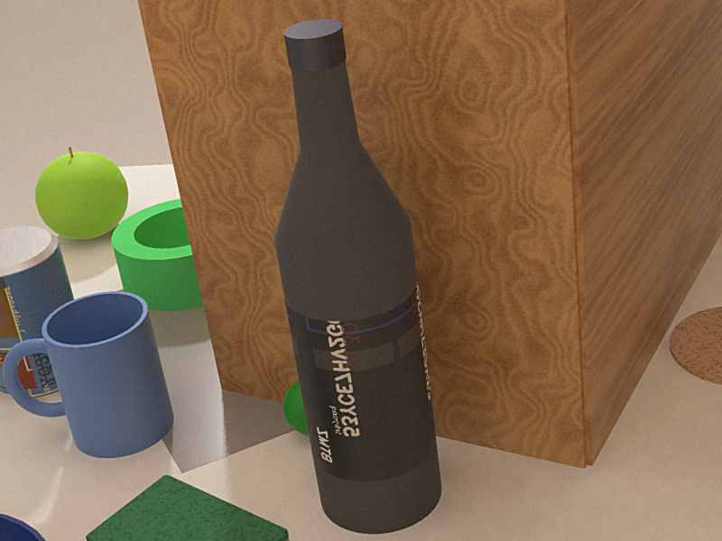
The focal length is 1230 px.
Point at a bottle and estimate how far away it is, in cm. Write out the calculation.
Position in the image: (353, 307)
Edges: (282, 284), (415, 268)
Size in the image = √((415 − 282)² + (284 − 268)²) = 134 px
True size ≈ 7.4 cm
Depth = focal length × true size ÷ size in the image = 1230 × 7.4 ÷ 134 = 67.9 cm
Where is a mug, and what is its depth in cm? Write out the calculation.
Position in the image: (100, 375)
Edges: (65, 303), (103, 457)
Size in the image = √((103 − 65)² + (457 − 303)²) = 159 px
True size ≈ 10.8 cm
Depth = focal length × true size ÷ size in the image = 1230 × 10.8 ÷ 159 = 83.5 cm
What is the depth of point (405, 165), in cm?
71.4
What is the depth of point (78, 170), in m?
1.095
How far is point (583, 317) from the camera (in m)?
0.712
